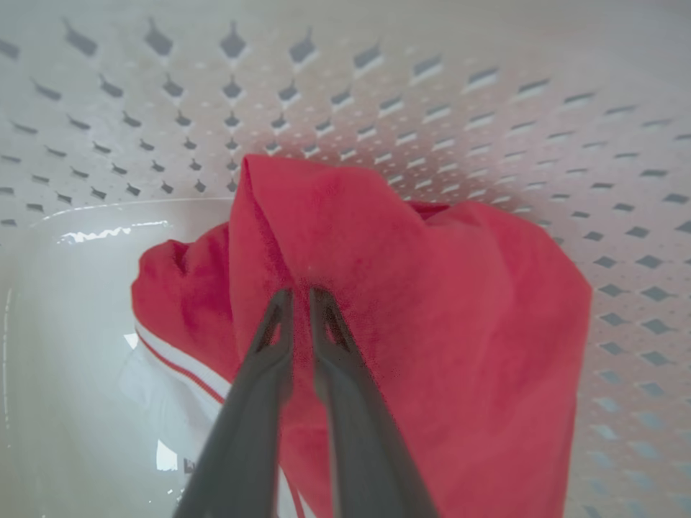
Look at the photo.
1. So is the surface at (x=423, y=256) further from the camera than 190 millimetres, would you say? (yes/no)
no
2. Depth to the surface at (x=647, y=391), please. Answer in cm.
~12.6 centimetres
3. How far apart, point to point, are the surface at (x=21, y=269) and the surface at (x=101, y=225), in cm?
~3.2 centimetres
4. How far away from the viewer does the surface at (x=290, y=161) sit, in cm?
~9.4 centimetres
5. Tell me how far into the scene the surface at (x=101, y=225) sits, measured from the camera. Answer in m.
~0.120 metres
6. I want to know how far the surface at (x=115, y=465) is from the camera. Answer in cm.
~13.4 centimetres
